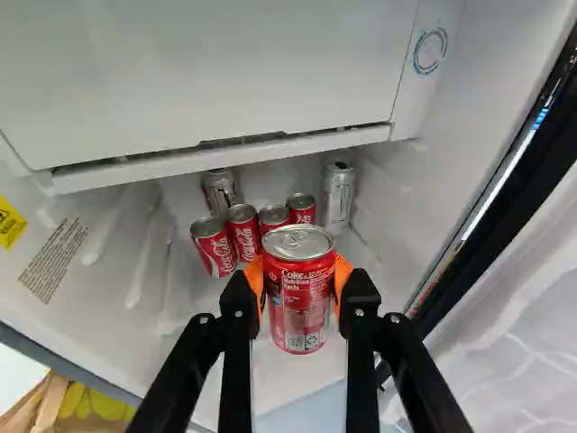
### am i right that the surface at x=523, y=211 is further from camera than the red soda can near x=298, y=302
yes

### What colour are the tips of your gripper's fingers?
Orange

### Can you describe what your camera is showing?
A gripper with black and orange fingers is holding a red soda can inside a white fridge, with more cans standing at the back.

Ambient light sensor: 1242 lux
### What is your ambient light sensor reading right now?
My ambient light sensor reads 1242 lux.

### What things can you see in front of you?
Soda cans, a fridge interior, gripper fingers, a yellow label

